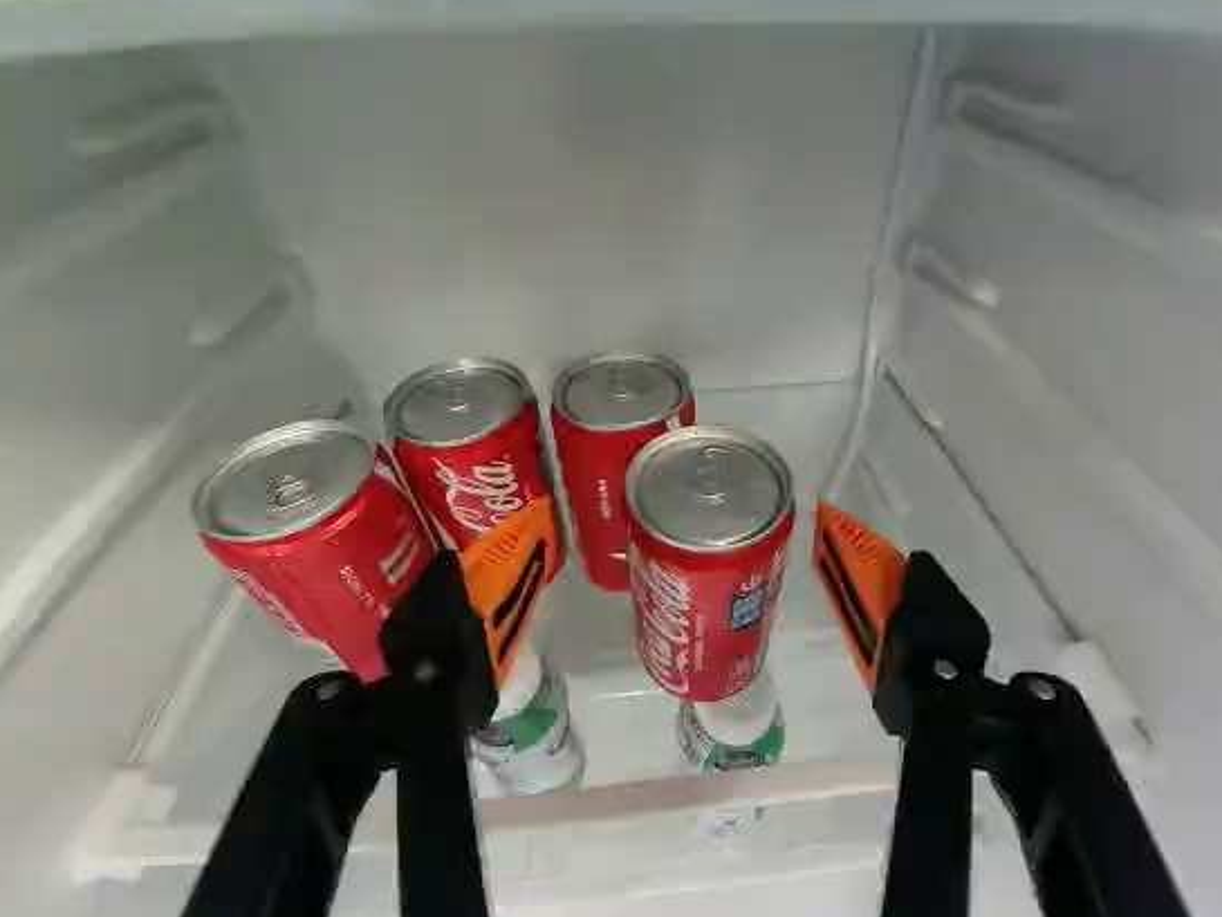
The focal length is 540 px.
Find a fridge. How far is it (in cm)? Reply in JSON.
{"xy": [1012, 245], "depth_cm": 25.8}
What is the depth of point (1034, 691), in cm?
11.4
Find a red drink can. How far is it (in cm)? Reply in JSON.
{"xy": [613, 402], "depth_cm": 20.5}
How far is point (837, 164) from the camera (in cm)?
31.6
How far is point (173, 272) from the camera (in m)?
0.234
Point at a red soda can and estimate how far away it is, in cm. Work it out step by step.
Position in the image: (465, 427)
Opposite edges: (404, 478), (537, 412)
Size in pixels = √((537 − 404)² + (478 − 412)²) = 148 px
Real size ≈ 5.4 cm
Distance = focal length × real size / size in pixels = 540 × 5.4 / 148 = 19.7 cm
